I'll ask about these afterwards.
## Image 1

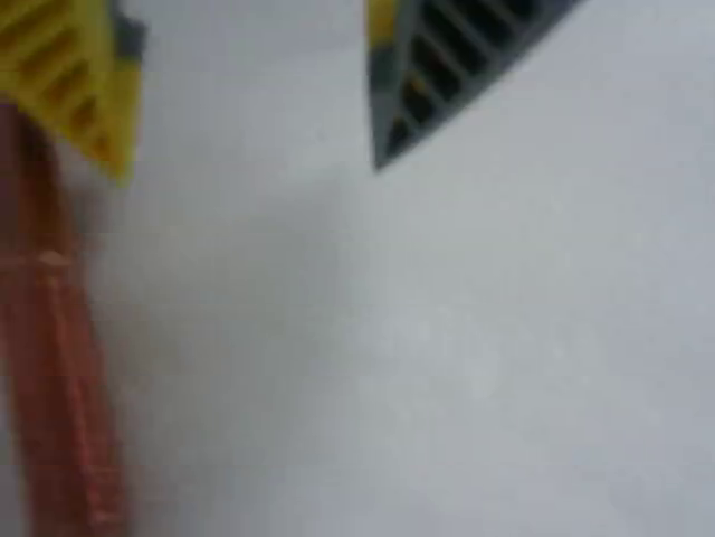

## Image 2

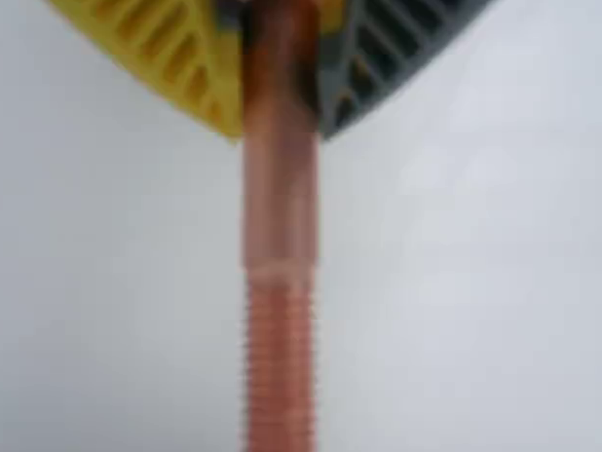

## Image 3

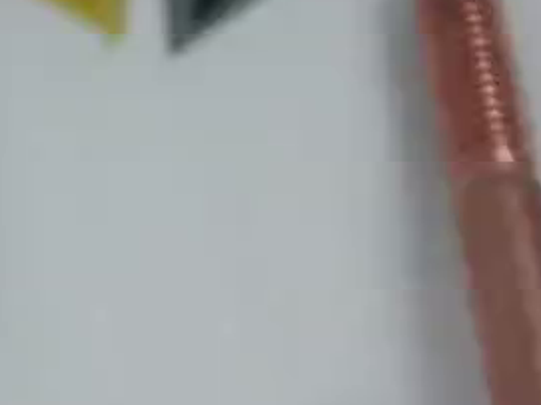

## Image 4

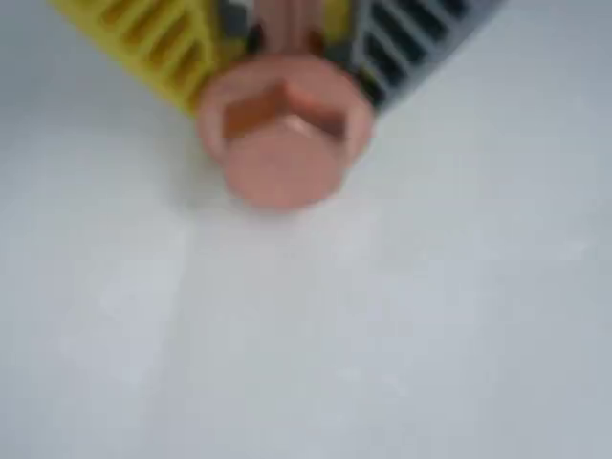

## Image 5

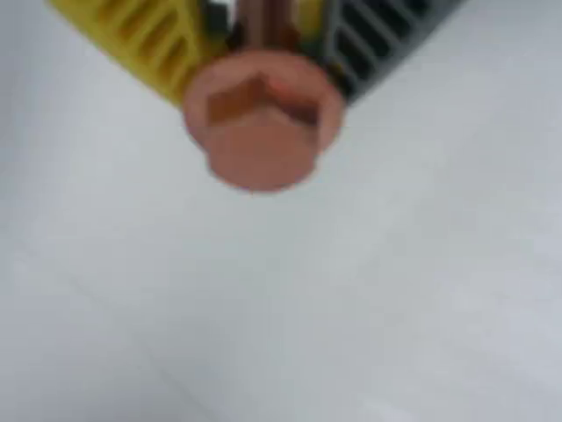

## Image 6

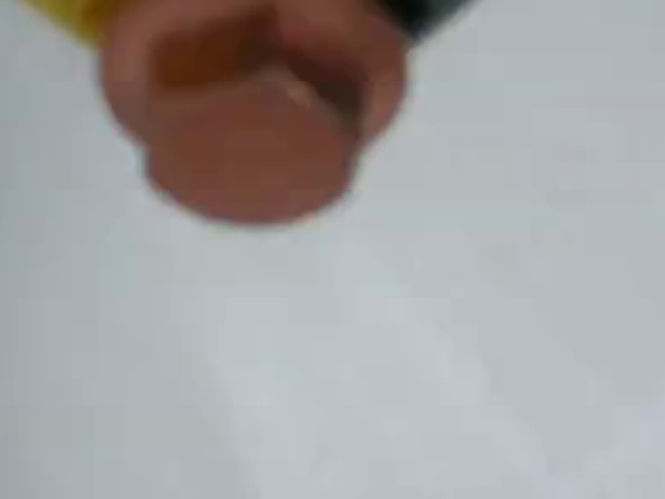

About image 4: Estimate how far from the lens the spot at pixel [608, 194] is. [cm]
Approx. 12.1 centimetres.
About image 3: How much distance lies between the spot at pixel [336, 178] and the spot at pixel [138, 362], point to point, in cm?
Approx. 6.5 centimetres.
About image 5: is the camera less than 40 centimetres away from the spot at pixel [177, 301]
Yes.
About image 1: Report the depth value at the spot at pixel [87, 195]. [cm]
Approx. 15.0 centimetres.
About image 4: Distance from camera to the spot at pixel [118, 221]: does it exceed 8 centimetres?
Yes.
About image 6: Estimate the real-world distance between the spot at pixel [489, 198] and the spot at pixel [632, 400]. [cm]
Approx. 8.2 centimetres.
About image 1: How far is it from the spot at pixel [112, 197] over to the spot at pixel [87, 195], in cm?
Approx. 0.7 centimetres.
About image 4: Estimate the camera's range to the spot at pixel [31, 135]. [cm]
Approx. 11.6 centimetres.
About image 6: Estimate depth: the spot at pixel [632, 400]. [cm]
Approx. 26.0 centimetres.
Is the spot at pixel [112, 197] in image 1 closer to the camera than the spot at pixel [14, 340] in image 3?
Yes.
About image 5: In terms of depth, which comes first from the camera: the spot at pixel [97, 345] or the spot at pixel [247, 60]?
The spot at pixel [247, 60].
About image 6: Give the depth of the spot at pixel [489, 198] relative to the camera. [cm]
Approx. 24.8 centimetres.
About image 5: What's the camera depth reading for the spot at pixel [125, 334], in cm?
Approx. 25.9 centimetres.
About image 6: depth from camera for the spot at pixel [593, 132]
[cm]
Approx. 24.7 centimetres.
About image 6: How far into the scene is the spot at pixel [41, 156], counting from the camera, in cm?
Approx. 23.5 centimetres.
